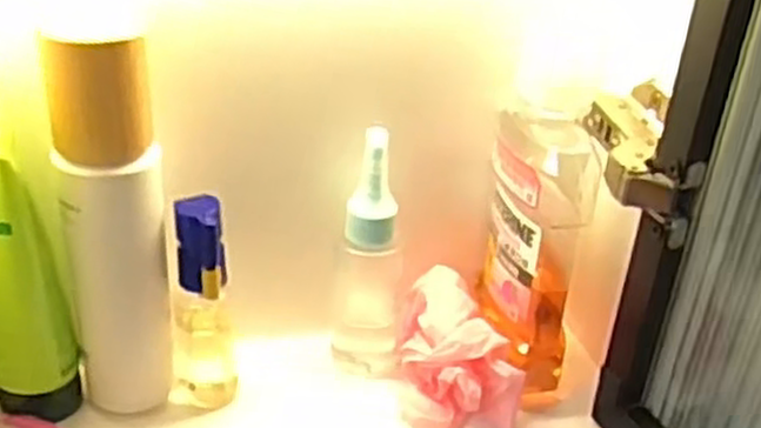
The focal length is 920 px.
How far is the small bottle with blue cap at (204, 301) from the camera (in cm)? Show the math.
Opposite edges: (206, 193), (204, 410)
Actual span: about 9.7 cm
Span in the image = sqrt((206 - 204)^2 + (410 - 193)^2) = 217 px
Depth = focal length * actual span / span in the image = 920 * 9.7 / 217 = 41.1 cm
